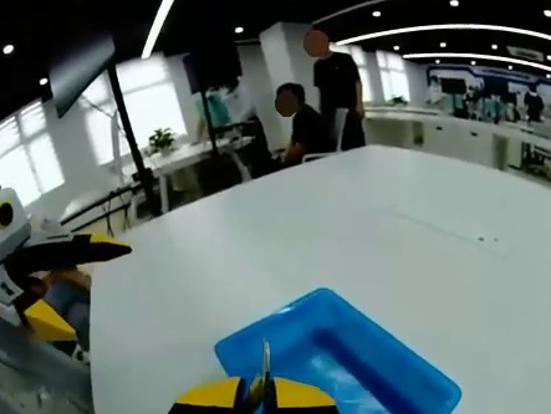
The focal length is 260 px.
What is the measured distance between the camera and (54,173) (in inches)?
117.58

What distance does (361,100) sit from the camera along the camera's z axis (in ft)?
7.111

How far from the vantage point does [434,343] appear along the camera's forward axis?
0.206 m

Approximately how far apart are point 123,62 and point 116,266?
13.909 feet

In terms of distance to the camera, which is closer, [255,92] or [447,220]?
[447,220]

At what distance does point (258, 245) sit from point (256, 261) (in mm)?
53

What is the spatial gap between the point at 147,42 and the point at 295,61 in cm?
217.8

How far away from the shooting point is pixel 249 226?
0.532m

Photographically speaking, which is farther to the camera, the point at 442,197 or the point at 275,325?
the point at 442,197

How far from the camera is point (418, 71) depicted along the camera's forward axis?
542.4cm

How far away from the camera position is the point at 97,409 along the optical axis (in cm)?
17.0

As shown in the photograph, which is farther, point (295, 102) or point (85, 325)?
point (295, 102)

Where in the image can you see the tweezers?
(265, 366)

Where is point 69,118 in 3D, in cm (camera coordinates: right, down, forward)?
(-305.6, -153.3, 297.3)

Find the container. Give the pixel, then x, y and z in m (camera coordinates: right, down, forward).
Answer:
(375,361), at (0.090, 0.128, 0.188)

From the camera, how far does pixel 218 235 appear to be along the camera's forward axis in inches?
20.62

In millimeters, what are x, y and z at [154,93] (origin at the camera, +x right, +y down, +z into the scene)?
(-1832, -1877, 3613)

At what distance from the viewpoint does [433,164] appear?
766 millimetres

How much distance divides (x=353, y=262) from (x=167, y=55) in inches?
177.73
